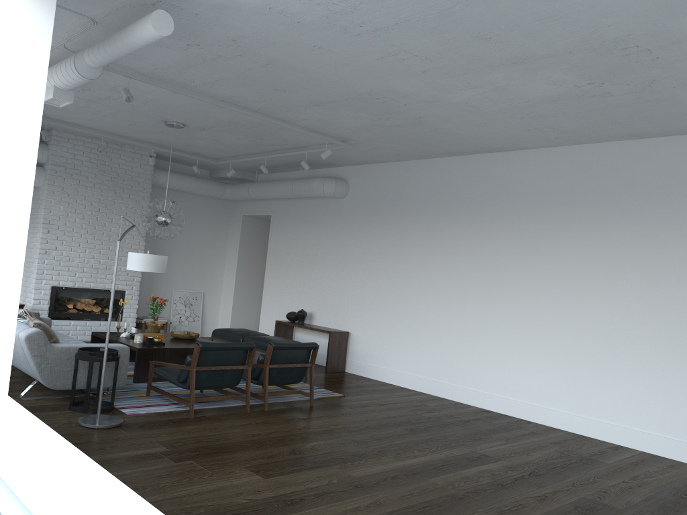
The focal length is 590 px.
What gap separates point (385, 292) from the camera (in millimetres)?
8722

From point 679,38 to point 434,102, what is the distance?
2.31 meters

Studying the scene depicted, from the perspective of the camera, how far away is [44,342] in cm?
533

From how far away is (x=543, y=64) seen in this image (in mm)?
4586

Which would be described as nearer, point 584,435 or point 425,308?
point 584,435

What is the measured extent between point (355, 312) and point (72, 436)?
512 centimetres

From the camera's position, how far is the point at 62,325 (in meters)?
9.22

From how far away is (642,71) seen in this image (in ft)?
14.9

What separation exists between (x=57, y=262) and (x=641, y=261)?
26.4 feet

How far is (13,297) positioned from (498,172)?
19.2ft

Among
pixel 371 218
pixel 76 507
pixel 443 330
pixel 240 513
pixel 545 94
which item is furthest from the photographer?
pixel 371 218

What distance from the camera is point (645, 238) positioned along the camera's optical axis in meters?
6.19

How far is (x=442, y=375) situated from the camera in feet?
25.8

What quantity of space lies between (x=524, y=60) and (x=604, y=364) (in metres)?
3.50

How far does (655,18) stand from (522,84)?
1.45 metres

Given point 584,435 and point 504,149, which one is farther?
point 504,149

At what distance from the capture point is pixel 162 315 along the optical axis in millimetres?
10985

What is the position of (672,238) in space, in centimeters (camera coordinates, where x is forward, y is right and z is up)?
(600, 332, 19)

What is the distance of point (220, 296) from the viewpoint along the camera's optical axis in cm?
1182

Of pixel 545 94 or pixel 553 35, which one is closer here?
pixel 553 35

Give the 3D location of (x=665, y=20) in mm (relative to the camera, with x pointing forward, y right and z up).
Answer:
(3703, 2002, 1476)

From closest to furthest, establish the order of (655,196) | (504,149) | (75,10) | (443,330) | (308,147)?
(75,10) → (655,196) → (504,149) → (443,330) → (308,147)

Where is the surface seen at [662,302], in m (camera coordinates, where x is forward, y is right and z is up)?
(6.01, 3.22, -0.45)
